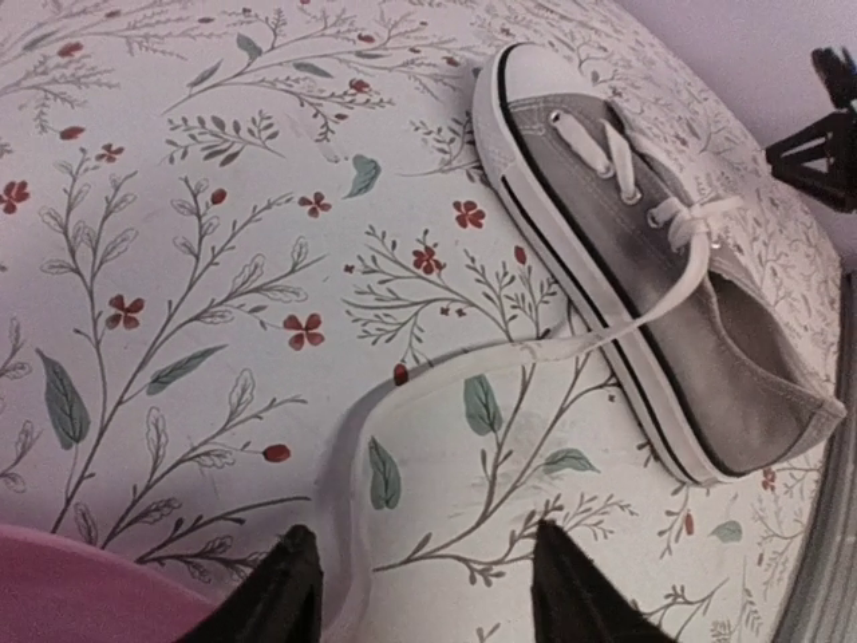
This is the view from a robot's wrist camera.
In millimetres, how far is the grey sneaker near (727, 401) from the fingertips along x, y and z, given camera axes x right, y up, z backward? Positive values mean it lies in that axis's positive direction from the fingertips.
(123, 17, -63)

